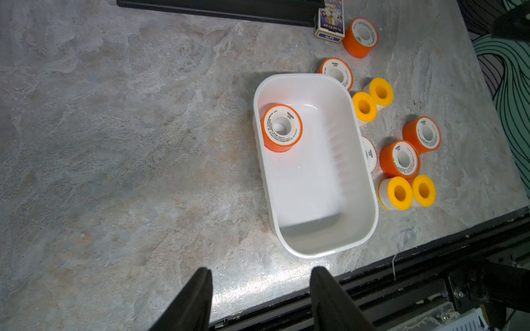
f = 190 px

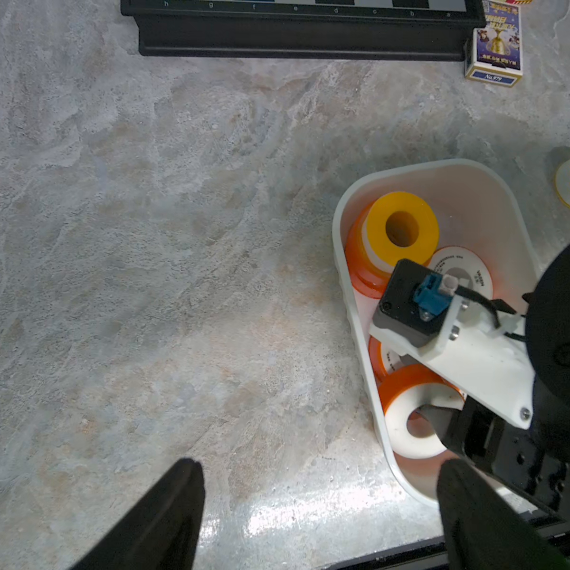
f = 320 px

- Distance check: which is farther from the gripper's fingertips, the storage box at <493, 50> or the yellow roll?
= storage box
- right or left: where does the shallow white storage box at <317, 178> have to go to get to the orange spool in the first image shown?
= right
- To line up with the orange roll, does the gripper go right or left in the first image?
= right
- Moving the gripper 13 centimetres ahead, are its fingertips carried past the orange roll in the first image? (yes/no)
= No.
